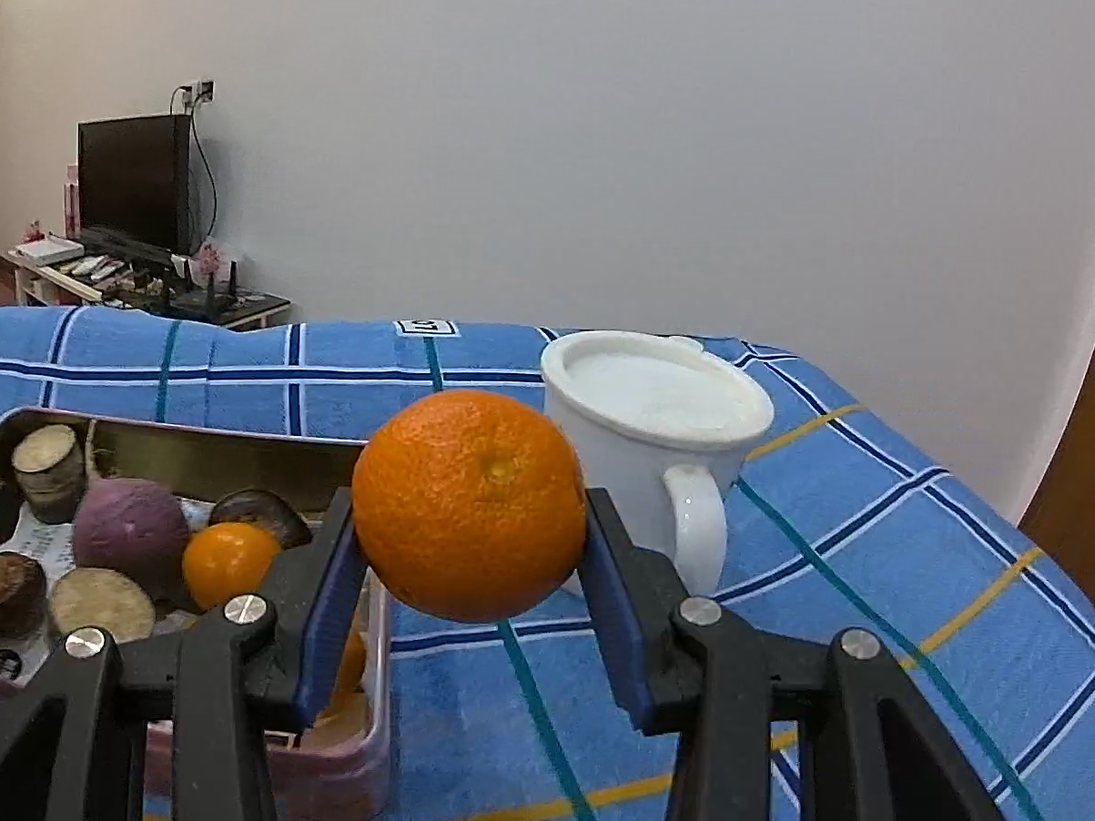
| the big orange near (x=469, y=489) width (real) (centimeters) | 4.4 |
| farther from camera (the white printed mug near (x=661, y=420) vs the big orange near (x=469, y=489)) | white printed mug |
